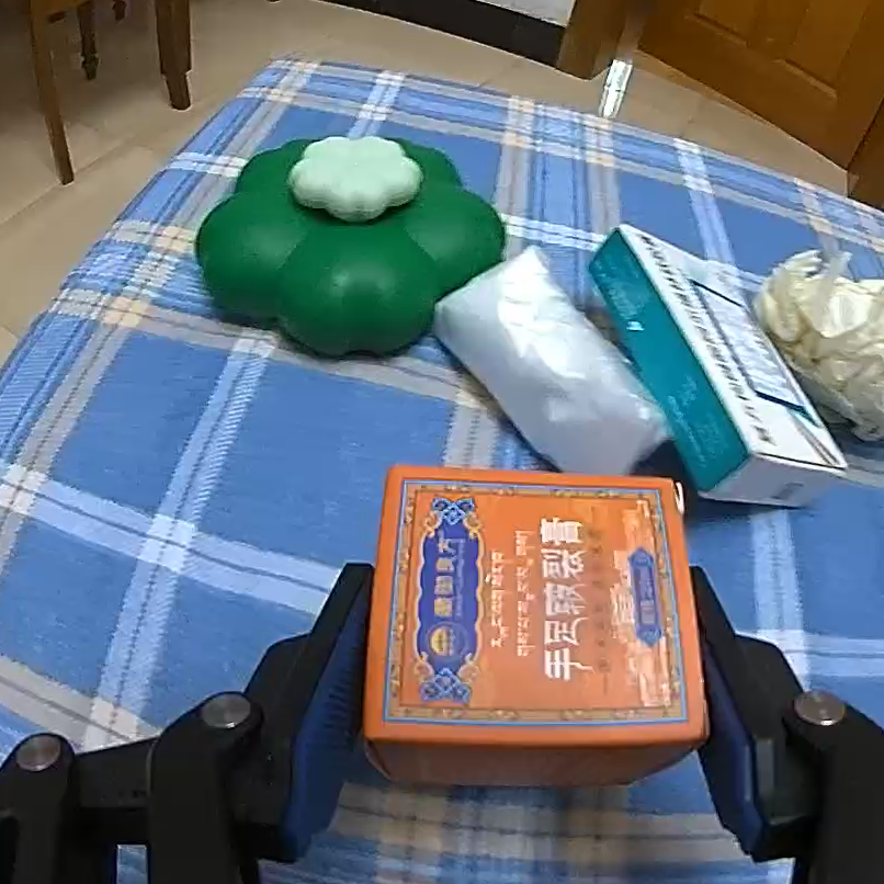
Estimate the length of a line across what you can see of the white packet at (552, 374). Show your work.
Real span: about 3.3 cm
Edges: (503, 414), (602, 334)
Apparent span = sqrt((602 - 503)^2 + (414 - 334)^2) = 127 px
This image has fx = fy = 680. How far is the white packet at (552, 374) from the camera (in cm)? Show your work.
Distance = focal length * real span / apparent span = 680 * 3.3 / 127 = 17.7 cm
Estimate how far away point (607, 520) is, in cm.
10.2
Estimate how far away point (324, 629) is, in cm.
9.0
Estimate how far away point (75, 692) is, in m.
0.111
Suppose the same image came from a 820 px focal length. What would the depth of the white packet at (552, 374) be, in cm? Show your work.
Distance = focal length * real span / apparent span = 820 * 3.3 / 127 = 21.3 cm
